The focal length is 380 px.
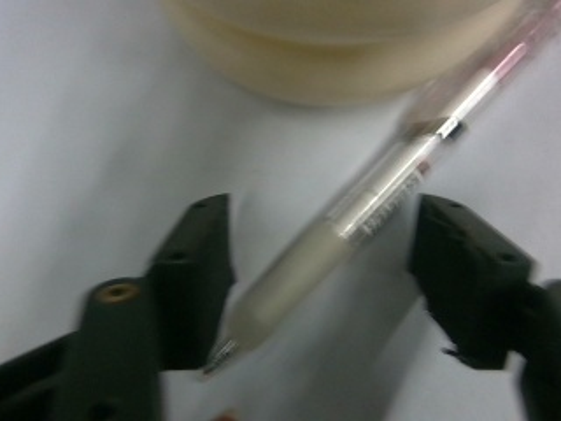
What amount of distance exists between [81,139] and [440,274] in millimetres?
105

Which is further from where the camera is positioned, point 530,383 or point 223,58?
point 223,58

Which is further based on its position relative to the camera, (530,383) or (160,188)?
(160,188)

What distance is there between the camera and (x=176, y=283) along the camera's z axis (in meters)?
0.07

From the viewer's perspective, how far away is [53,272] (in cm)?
11.2

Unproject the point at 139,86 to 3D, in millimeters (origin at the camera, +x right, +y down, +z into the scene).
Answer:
(-42, -37, 113)

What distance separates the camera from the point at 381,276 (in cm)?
10.5

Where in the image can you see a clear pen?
(370, 199)

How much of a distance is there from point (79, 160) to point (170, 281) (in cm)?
6.6

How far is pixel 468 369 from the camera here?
0.10 metres

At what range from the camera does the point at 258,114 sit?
4.32 inches

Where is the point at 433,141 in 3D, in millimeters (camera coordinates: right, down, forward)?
(42, -19, 103)

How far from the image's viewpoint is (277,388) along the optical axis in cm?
10.6

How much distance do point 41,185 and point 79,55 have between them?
0.134ft

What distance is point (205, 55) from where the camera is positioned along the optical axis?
0.10 metres

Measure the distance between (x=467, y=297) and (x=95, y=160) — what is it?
104mm

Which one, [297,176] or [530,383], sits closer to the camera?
[530,383]

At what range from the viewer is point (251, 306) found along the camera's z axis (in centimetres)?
10.0

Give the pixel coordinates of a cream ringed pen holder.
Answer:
(337, 53)
